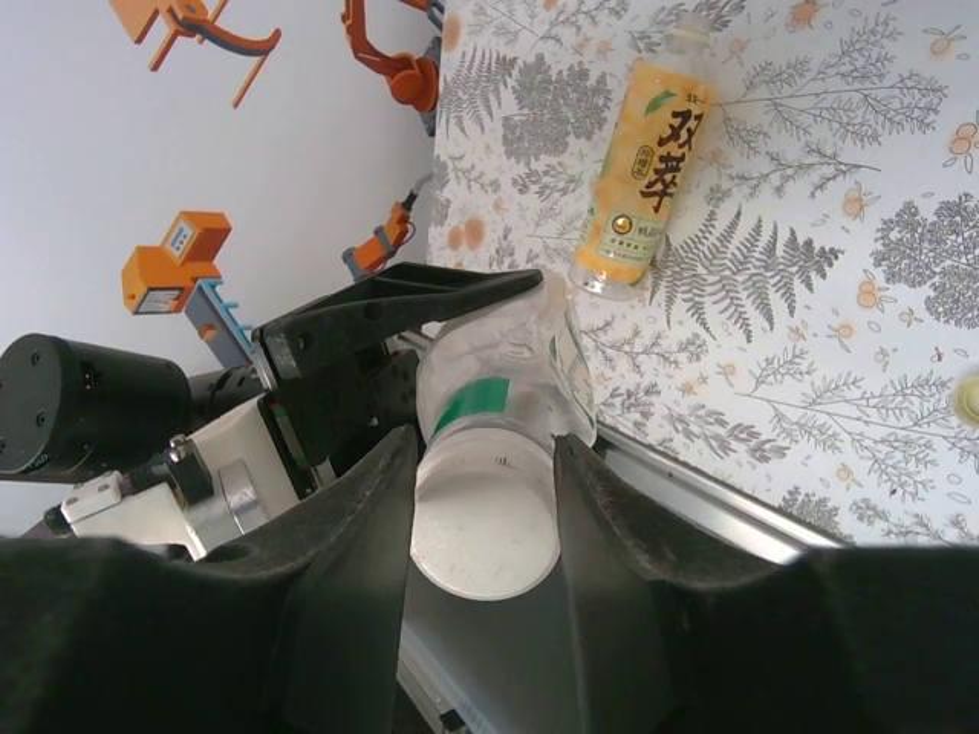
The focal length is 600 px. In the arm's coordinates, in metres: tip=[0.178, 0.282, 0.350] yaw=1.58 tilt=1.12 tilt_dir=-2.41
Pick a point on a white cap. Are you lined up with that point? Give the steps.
White cap: at (487, 532)
Spot straight below the gripper: (485, 441)
Error right in the image ≈ 0.009 m
Error up in the image ≈ -0.019 m
Image right, in the arm's axes = (cos(yaw), sin(yaw)) = (cos(1.58), sin(1.58)) = (-0.009, 1.000)
Image up, in the arm's axes = (-sin(yaw), cos(yaw)) = (-1.000, -0.009)
Move = error right · image right + error up · image up = 0.009 · (-0.009, 1.000) + (-0.019) · (-1.000, -0.009) = (0.019, 0.009) m
Target = tip + move = (0.178, 0.282) + (0.019, 0.009) = (0.197, 0.291) m
Length of the move = √(0.019² + 0.009²) = 0.021 m
Lined up (within 0.02 m)? 0.021 ≥ 0.02, so no
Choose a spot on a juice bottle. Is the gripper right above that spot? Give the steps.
Juice bottle: at (650, 161)
Spot straight below the gripper: (485, 441)
Error right in the image ≈ -0.183 m, ignoring height (the point only appears right of the landing spot because of the viewpoint)
Error up in the image ≈ 0.130 m
Image right, in the arm's axes = (cos(yaw), sin(yaw)) = (cos(1.58), sin(1.58)) = (-0.009, 1.000)
Image up, in the arm's axes = (-sin(yaw), cos(yaw)) = (-1.000, -0.009)
Move = error right · image right + error up · image up = -0.183 · (-0.009, 1.000) + 0.130 · (-1.000, -0.009) = (-0.128, -0.184) m
Target = tip + move = (0.178, 0.282) + (-0.128, -0.184) = (0.050, 0.098) m
Length of the move = √((-0.128)² + (-0.184)²) = 0.224 m
Lined up (within 0.02 m)? 0.224 ≥ 0.02, so no
